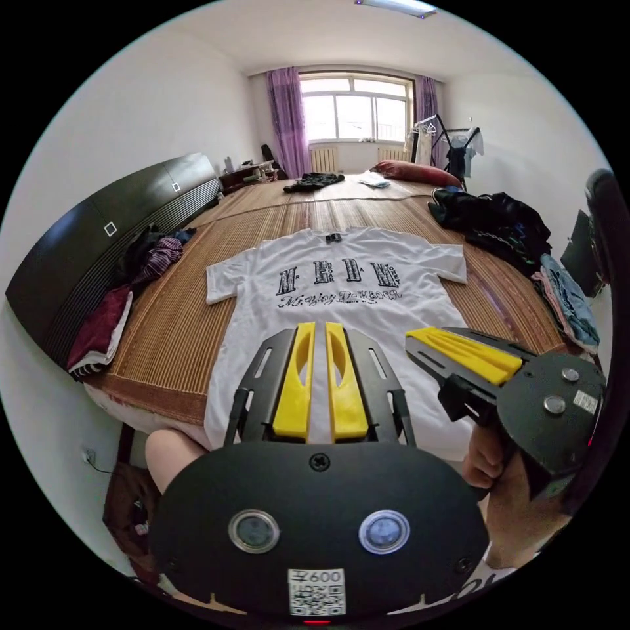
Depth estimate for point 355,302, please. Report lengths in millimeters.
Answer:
447 mm.
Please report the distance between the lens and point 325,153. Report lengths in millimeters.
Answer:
2982 mm.
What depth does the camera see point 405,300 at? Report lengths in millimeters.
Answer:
456 mm.
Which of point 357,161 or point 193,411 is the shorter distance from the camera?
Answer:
Point 193,411.
